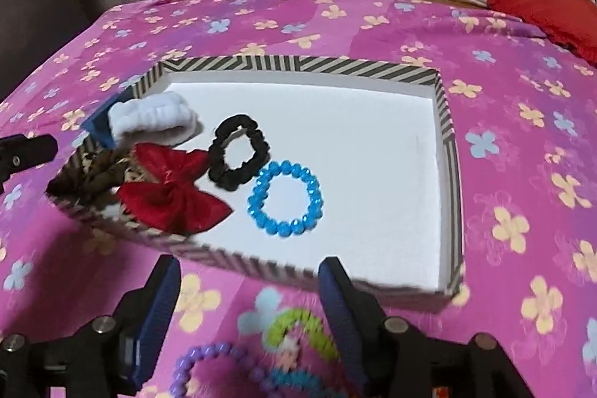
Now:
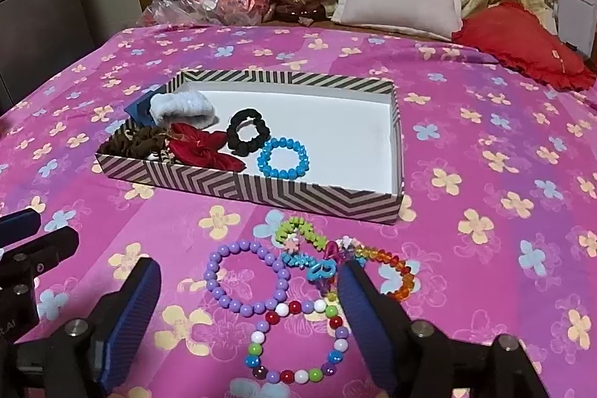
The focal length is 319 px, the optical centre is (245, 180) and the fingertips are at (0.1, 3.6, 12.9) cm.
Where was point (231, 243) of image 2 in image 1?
[206, 343]
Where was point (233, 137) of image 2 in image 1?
[216, 163]
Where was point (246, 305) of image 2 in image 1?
out of view
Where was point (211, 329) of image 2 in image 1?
out of view
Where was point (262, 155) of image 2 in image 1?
[256, 192]
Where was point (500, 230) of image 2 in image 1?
[568, 307]
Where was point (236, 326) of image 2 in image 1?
out of view
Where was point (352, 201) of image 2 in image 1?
[384, 293]
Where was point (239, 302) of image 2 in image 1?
out of view
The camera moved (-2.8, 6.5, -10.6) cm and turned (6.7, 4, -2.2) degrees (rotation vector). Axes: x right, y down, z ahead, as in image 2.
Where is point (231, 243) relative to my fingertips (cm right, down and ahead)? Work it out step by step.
In image 1: (206, 343)
Lens distortion: too large to triangulate
Depth: about 26.4 cm
Right of the camera = (x - centre x) * depth / focal length = (231 - 245) * 26.4 / 319 = -1.2 cm
Down from the camera = (y - centre y) * depth / focal length = (243 - 180) * 26.4 / 319 = 5.2 cm
Offset = (right, down, depth) - fingertips = (-1.2, 5.2, 26.4) - (0.1, 3.6, 12.9) = (-1.3, 1.6, 13.5) cm
Between the fingers? no
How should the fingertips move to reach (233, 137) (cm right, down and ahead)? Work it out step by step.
In image 1: (216, 163)
Lens distortion: small
Corrected for the turn = (216, 163) rotated by (-6.7, -4, 2.2) degrees = (193, 199)
Disparity in y = 199 - 137 = 62 px
Pixels from centre = 199 - 180 = 19 px
Depth = (focal length * move down - pixels from centre * move ahead) / disparity = (319 * 6.5 - 19 * (-10.6)) / 62 = (2073.5 - (-201.4)) / 62 = 2274.9 / 62 = 36.7 cm
Right of the camera = (x - centre x) * depth / focal length = (233 - 245) * 36.7 / 319 = -1.4 cm
Down from the camera = (y - centre y) * depth / focal length = (137 - 180) * 36.7 / 319 = -4.9 cm
Offset = (right, down, depth) - fingertips = (-1.4, -4.9, 36.7) - (0.1, 3.6, 12.9) = (-1.5, -8.5, 23.8) cm
Between the fingers? no
